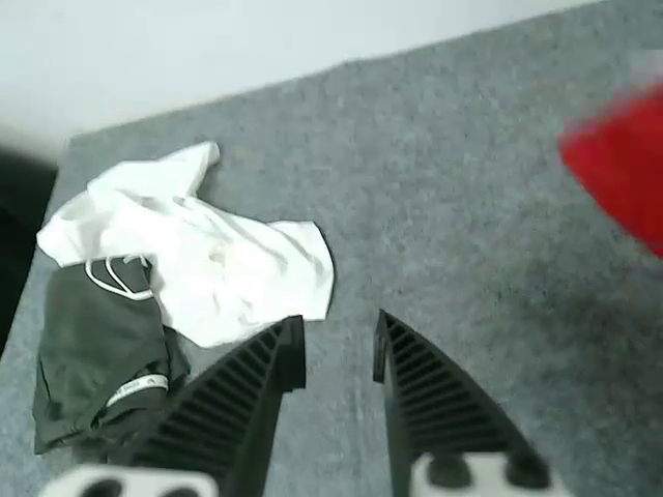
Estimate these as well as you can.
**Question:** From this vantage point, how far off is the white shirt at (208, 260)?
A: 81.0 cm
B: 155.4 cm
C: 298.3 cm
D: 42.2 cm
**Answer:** D

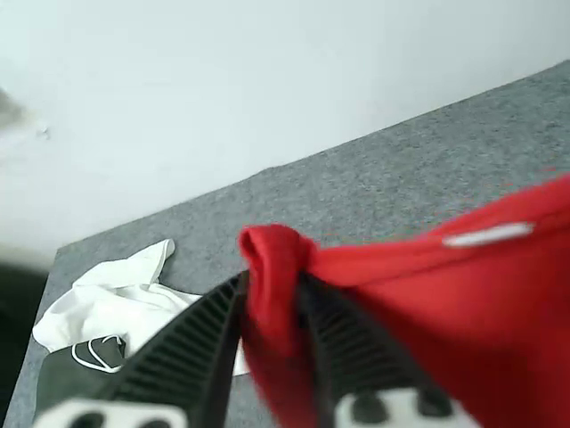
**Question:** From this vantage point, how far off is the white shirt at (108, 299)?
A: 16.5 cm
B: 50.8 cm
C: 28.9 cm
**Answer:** B

